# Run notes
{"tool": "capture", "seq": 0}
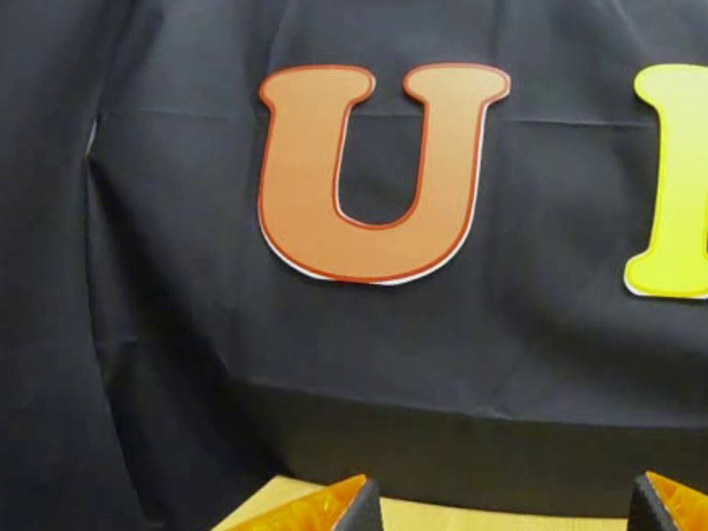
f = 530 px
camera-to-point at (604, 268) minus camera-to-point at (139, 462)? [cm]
Around -21.9 cm.
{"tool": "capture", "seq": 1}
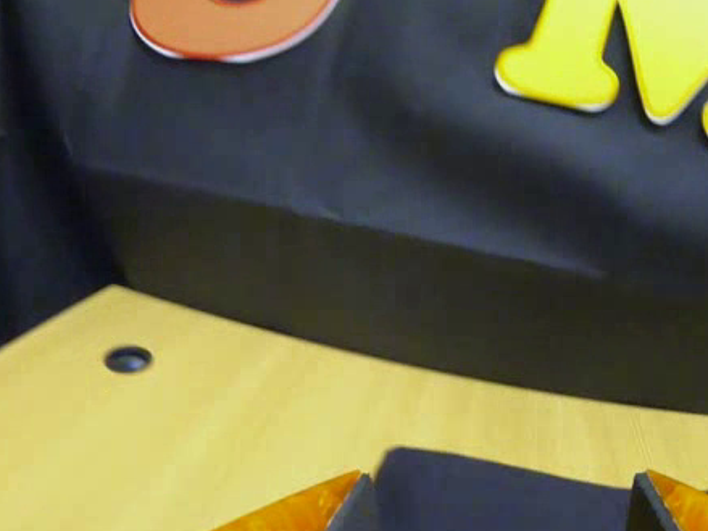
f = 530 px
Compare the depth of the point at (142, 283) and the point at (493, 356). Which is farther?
The point at (142, 283).
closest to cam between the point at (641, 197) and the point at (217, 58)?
The point at (641, 197).
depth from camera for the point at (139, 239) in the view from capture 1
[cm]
Around 63.3 cm.
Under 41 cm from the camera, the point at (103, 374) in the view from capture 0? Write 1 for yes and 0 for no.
0
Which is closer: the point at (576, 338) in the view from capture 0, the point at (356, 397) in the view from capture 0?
The point at (576, 338) in the view from capture 0.
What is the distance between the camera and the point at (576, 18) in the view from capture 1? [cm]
Around 40.4 cm.
